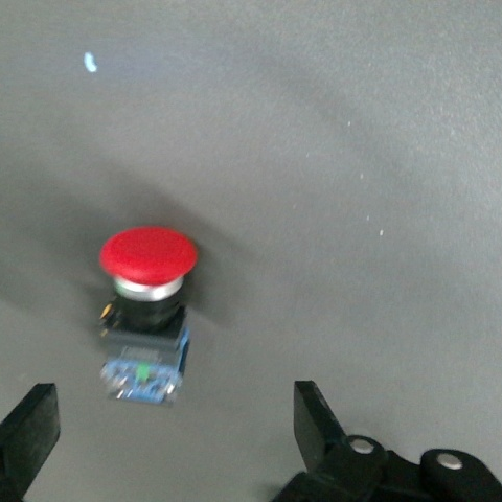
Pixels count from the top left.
Distance from the claw tips to the red button is estimated at 0.064 m.
